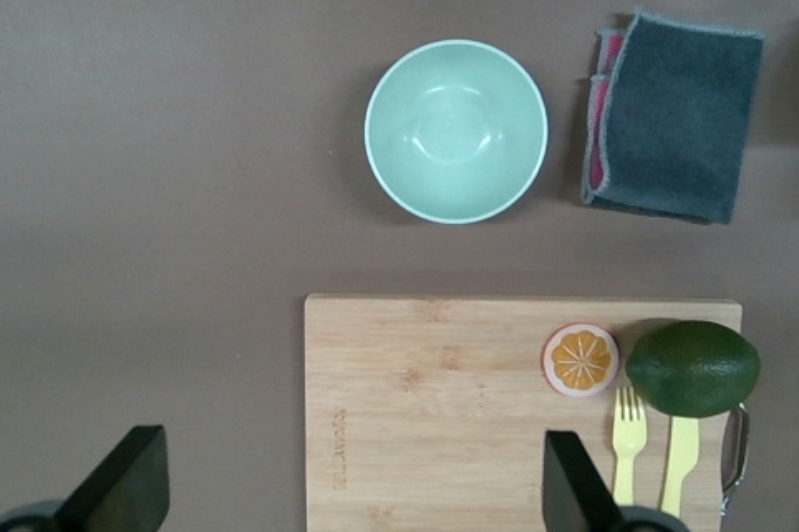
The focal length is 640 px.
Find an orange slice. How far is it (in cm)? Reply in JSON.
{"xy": [582, 358], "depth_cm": 48.0}
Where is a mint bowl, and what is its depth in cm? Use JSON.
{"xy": [456, 115], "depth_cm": 45.6}
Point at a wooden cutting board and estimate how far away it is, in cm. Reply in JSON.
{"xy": [430, 401], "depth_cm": 48.9}
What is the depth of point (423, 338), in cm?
48.2
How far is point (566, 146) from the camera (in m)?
0.473
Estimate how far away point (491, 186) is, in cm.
44.4
